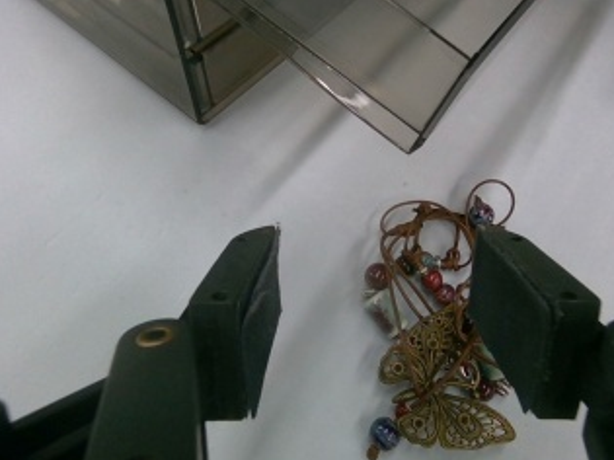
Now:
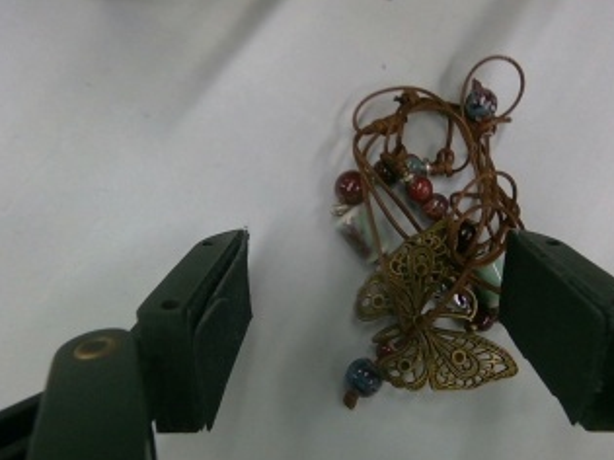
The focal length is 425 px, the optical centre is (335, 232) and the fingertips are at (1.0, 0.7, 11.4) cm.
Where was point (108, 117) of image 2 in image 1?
[196, 215]
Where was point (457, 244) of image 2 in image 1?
[461, 325]
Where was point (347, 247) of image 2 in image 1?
[373, 323]
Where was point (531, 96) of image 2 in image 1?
[522, 211]
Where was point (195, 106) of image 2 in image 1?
[260, 209]
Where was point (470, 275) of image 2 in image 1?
[473, 351]
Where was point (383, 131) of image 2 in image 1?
[403, 233]
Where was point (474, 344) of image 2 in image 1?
[478, 409]
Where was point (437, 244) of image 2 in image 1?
[446, 324]
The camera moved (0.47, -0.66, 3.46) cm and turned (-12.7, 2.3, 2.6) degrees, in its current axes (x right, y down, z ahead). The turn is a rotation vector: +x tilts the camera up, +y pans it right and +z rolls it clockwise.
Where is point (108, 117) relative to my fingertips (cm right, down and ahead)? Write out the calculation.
Match in image 1: (196, 215)
Lens distortion: small
Corrected for the turn = (196, 215) rotated by (12.7, -2.3, -2.6) degrees = (169, 124)
Parallax in x = 169 - 108 = 61 px
Pixels from centre = 169 - 335 = -166 px
Depth = (focal length * move right - pixels from centre * move ahead) / parallax = (425 * 0.47 - (-166) * 3.46) / 61 = (199.75 - (-574.36)) / 61 = 774.11 / 61 = 12.7 cm
Right of the camera = (x - centre x) * depth / focal length = (108 - 335) * 12.7 / 425 = -6.8 cm
Down from the camera = (y - centre y) * depth / focal length = (117 - 232) * 12.7 / 425 = -3.4 cm
From the fingertips = (right, down, depth) - fingertips = (-6.8, -3.4, 12.7) - (1.0, 0.7, 11.4) = (-7.8, -4.1, 1.3) cm
If I closed now, would that point be between the fingertips? no
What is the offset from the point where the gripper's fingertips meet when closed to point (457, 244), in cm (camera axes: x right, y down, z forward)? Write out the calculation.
Match in image 1: (461, 325)
Lens distortion: small
Corrected for the turn = (461, 325) rotated by (12.7, -2.3, -2.6) degrees = (442, 224)
Parallax in y = 224 - 244 = -20 px
Pixels from centre = 224 - 232 = -8 px
Depth = (focal length * move down - pixels from centre * move ahead) / parallax = (425 * (-0.66) - (-8) * 3.46) / (-20) = (-280.5 - (-27.68)) / (-20) = -252.82 / (-20) = 12.6 cm
Right of the camera = (x - centre x) * depth / focal length = (457 - 335) * 12.6 / 425 = 3.6 cm
Down from the camera = (y - centre y) * depth / focal length = (244 - 232) * 12.6 / 425 = 0.4 cm
From the fingertips = (right, down, depth) - fingertips = (3.6, 0.4, 12.6) - (1.0, 0.7, 11.4) = (2.6, -0.3, 1.2) cm
If I closed now, would that point be between the fingertips? maybe
